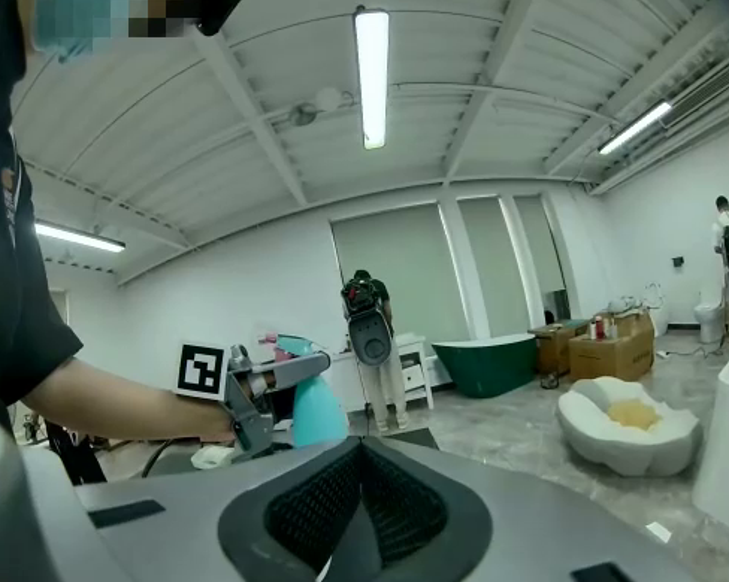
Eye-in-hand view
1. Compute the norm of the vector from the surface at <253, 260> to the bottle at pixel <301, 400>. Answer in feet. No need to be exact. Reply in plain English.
I'd say 10 feet.
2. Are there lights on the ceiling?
Yes, there are long, bright lights on the ceiling.
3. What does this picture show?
It shows a wide-angle view of a bright room with white walls, where a person's arm with a gripper device is in the foreground and another person wearing a backpack-like device stands near the far wall.
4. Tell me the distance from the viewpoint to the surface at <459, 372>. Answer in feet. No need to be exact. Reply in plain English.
It's 8 feet away.
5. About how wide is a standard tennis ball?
A standard tennis ball is about 6.7 centimetres wide.
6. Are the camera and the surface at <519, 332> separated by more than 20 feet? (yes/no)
no
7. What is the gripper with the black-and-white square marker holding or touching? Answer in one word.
Bottle
